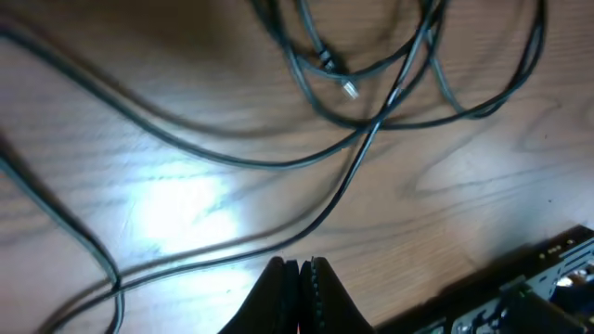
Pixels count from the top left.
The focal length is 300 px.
**Which is the more faraway one, the surface at column 11, row 184 or the surface at column 509, row 185?**
The surface at column 509, row 185.

**How far is the surface at column 492, row 160 from where the picture was taken? Answer in centimetres.**
Roughly 28.1 cm.

**The surface at column 58, row 53 — depth? Answer in centimetres.**
Roughly 12.3 cm.

**depth from camera for the surface at column 44, row 295
Answer in centimetres.**
Roughly 15.7 cm.

